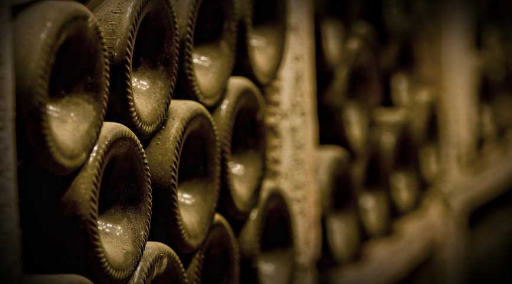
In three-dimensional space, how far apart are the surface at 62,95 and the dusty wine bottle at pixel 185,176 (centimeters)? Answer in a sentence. The surface at 62,95 and the dusty wine bottle at pixel 185,176 sit about 12.3 cm from each other.
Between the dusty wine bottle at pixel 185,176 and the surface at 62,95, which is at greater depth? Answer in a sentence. Comparing the dusty wine bottle at pixel 185,176 with the surface at 62,95, the object at greater depth is the dusty wine bottle at pixel 185,176.
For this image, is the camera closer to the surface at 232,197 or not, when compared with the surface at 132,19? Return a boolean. false
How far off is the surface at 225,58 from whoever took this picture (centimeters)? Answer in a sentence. The distance between the camera and the surface at 225,58 comes out to 52.9 cm.
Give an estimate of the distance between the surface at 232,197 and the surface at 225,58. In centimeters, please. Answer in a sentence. The distance separating the surface at 232,197 and the surface at 225,58 is roughly 7.9 cm.
